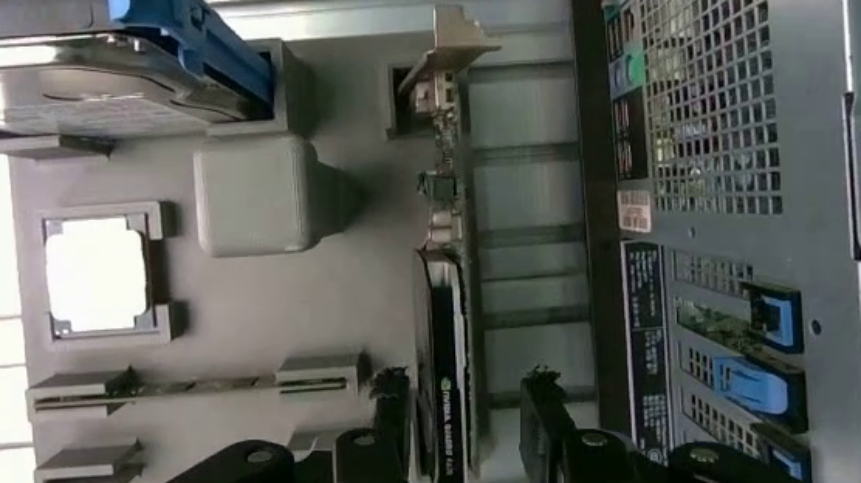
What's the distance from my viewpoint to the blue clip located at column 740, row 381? 16.8 centimeters from the camera.
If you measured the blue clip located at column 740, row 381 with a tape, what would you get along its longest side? Around 2.3 centimeters long.
